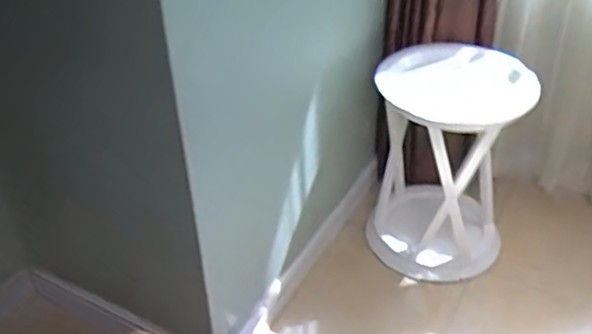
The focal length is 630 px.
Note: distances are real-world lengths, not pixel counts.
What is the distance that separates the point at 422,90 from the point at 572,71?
53.0 centimetres

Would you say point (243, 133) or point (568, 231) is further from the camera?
point (568, 231)

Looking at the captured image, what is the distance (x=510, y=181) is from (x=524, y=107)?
57.4 centimetres

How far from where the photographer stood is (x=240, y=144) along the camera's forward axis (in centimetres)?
145.1

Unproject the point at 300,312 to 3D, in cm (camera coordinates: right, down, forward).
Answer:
(1.2, 41.3, 177.7)

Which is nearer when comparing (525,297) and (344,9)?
(344,9)

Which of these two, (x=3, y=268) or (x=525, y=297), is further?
(x=525, y=297)

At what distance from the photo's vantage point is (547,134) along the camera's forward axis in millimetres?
2008

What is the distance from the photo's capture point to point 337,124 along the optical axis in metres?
1.889

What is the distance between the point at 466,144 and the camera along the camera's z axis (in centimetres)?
164.2

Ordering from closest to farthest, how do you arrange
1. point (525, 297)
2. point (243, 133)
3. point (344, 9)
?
1. point (243, 133)
2. point (344, 9)
3. point (525, 297)

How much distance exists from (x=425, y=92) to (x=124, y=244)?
0.859m

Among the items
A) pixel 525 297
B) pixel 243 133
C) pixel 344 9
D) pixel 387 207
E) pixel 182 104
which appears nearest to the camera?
pixel 182 104

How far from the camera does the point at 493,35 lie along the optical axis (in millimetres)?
1835

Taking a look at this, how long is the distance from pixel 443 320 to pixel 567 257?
0.641 meters

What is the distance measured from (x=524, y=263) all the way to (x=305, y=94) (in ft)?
3.526

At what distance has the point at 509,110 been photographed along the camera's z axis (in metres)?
1.615

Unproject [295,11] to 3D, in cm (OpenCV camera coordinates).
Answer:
(-0.1, -36.0, 145.1)

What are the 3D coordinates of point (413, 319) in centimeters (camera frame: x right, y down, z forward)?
(33.0, 42.8, 176.2)

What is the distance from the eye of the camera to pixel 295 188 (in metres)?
1.679

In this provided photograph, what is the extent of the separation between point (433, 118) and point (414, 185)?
1.755ft

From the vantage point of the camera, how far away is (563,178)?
80.24 inches

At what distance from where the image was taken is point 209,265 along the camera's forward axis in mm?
1451
